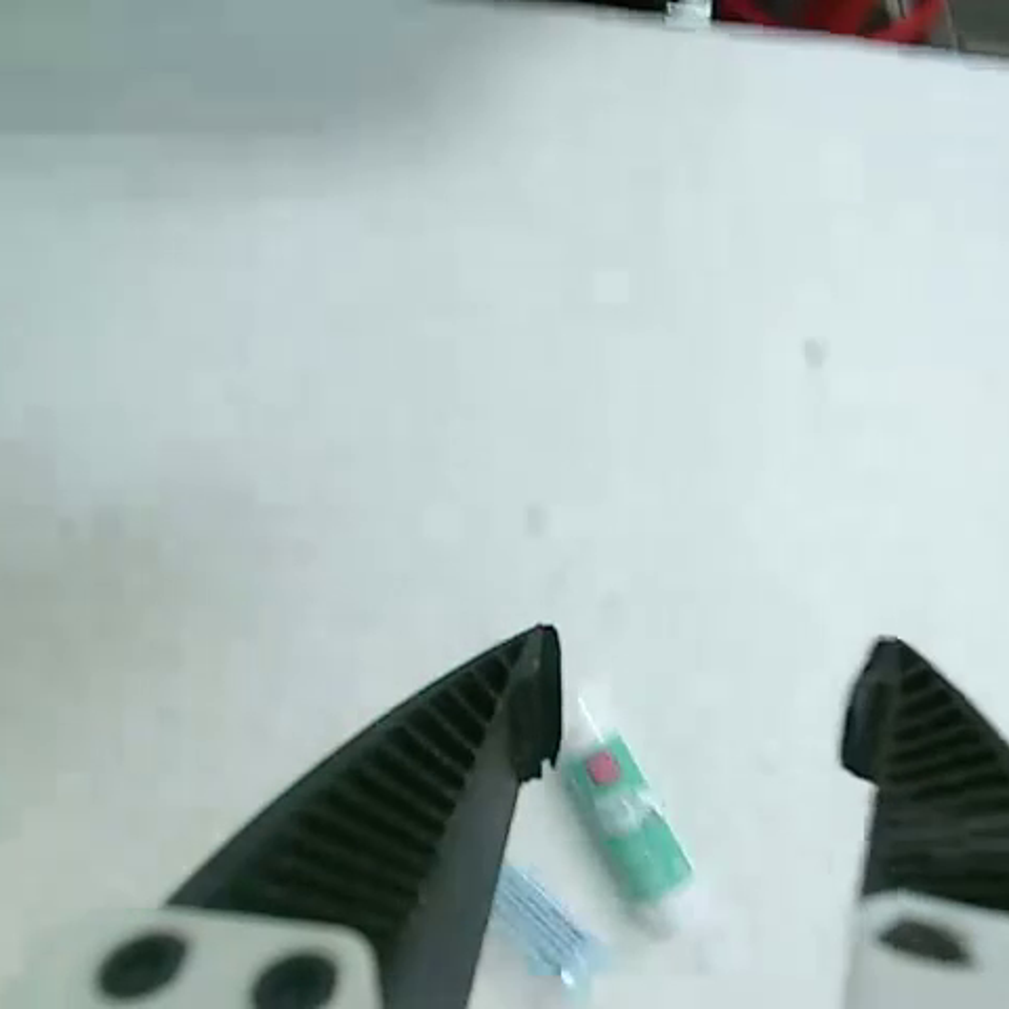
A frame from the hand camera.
The span of the glue stick from edge to edge is 2.3 centimeters.
A string stretched from the eraser seen at (543, 928) to the glue stick seen at (627, 831) would measure 3.5 centimeters.
The distance from the camera to the glue stick comes out to 28.1 centimeters.
The distance from the camera to the eraser comes out to 27.1 centimeters.
Measured along its longest side, the glue stick is about 7.0 centimeters.
